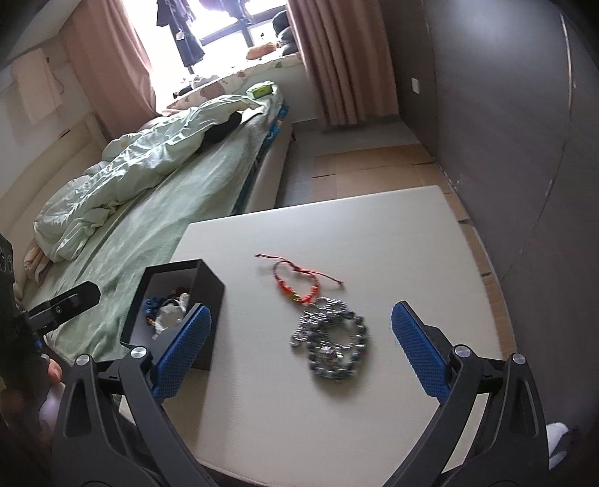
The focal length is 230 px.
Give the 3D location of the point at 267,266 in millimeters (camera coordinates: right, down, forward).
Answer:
(-42, 33, 293)

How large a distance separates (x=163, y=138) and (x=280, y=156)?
0.660 metres

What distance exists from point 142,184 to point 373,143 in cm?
129.2

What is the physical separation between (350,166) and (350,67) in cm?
72.8

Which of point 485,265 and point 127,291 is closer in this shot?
point 127,291

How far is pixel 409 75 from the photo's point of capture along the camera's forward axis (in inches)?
38.93

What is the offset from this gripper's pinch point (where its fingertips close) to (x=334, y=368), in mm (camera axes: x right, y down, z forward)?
(30, 78, 53)

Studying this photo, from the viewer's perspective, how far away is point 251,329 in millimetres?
237

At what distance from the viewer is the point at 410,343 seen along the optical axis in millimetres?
83

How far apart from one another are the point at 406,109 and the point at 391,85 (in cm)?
19.9

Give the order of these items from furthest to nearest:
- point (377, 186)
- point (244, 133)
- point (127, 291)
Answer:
point (377, 186), point (244, 133), point (127, 291)

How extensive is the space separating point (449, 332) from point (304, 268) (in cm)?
17.8

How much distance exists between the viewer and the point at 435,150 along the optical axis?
995 mm

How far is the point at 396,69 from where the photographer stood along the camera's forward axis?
115.0 centimetres

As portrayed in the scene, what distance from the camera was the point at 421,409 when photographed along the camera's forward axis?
13.3 centimetres

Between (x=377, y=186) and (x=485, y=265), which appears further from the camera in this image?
(x=377, y=186)

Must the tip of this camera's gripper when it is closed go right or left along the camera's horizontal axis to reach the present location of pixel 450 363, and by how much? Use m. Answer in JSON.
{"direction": "right", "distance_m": 0.051}

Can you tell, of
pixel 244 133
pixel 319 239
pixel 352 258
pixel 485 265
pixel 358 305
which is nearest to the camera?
pixel 358 305

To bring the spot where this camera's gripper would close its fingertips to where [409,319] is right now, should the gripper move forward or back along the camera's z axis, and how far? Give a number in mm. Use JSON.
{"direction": "back", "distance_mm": 43}

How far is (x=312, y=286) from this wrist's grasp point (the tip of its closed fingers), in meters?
0.127

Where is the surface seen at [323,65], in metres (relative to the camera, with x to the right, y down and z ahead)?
(0.151, -1.138, 1.180)

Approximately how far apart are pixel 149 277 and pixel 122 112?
7.140ft

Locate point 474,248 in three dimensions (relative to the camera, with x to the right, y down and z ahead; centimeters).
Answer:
(63.7, 3.0, 66.2)

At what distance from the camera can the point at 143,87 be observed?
1222 millimetres

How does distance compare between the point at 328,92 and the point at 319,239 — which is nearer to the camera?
the point at 319,239

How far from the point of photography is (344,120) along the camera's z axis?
1470 millimetres

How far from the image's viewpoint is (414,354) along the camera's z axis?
7.8 cm
